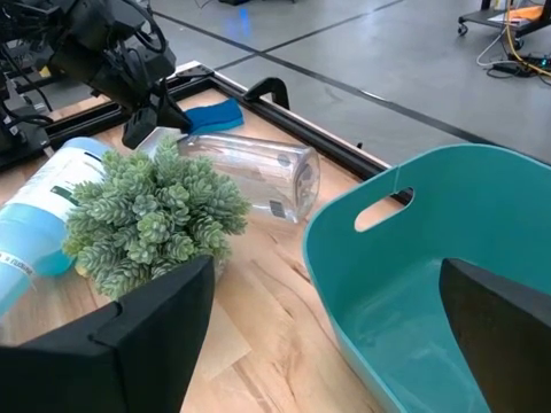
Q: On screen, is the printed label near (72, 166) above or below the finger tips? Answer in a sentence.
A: In the photo, the printed label near (72, 166) is above the finger tips.
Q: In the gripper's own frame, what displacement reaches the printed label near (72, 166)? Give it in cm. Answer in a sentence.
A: It's 26.2 centimeters to the left, 4.9 centimeters down and 31.5 centimeters forward.
